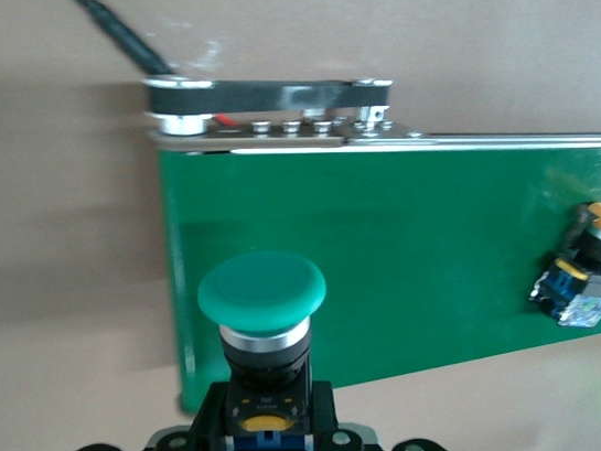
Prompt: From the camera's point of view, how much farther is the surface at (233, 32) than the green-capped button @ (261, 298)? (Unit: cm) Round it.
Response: 10

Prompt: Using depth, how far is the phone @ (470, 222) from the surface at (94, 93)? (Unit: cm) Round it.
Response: not in view

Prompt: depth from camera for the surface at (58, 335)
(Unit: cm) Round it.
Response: 26

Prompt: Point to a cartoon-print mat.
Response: not visible

